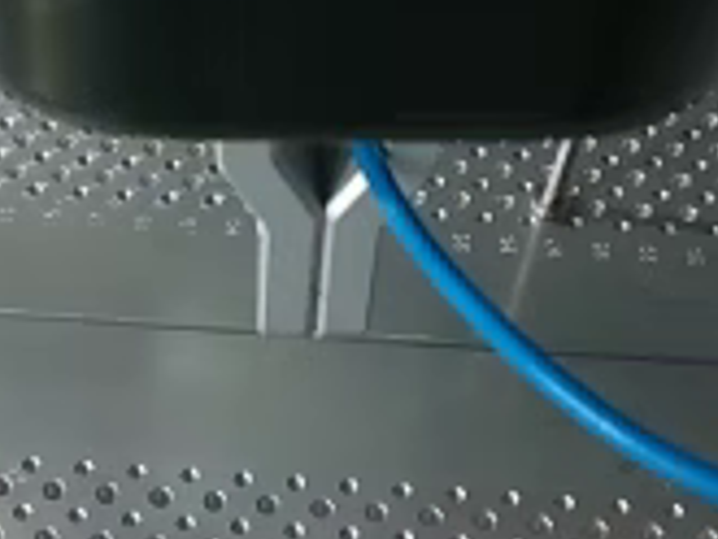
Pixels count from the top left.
Tell me the distance from the viewpoint to the point at column 350, row 367. 0.534 meters
Camera distance of the point at column 563, row 232? 0.592 meters
what depth is the point at column 197, row 423 at 0.509 meters
